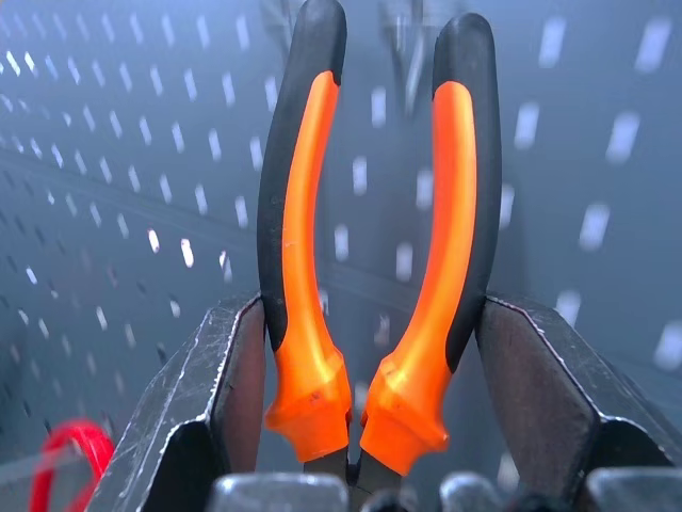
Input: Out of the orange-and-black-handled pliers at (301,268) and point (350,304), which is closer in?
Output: the orange-and-black-handled pliers at (301,268)
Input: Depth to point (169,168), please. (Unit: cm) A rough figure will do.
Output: approx. 18cm
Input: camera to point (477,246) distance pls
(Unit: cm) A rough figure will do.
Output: approx. 9cm
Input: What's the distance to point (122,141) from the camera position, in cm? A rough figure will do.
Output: approx. 20cm
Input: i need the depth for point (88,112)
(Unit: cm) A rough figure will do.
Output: approx. 21cm
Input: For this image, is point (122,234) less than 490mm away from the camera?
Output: yes
